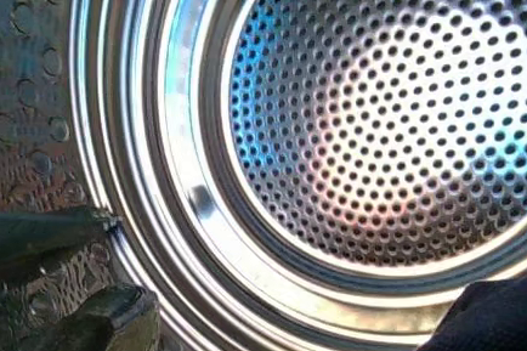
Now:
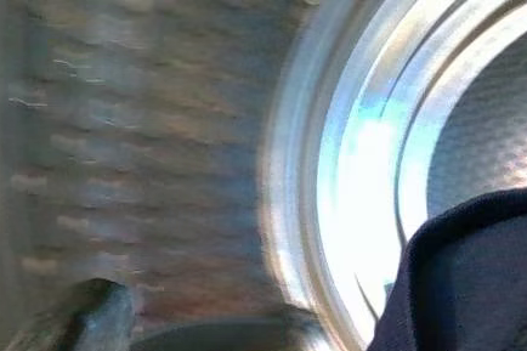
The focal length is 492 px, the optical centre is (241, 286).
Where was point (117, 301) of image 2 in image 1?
on the gripper
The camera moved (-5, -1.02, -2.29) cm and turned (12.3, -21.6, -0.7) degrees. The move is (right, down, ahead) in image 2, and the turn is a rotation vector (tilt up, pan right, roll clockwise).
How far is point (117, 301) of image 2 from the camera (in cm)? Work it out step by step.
In image 1: it moves with the camera, so can't triangulate
Depth by eye: about 8.5 cm
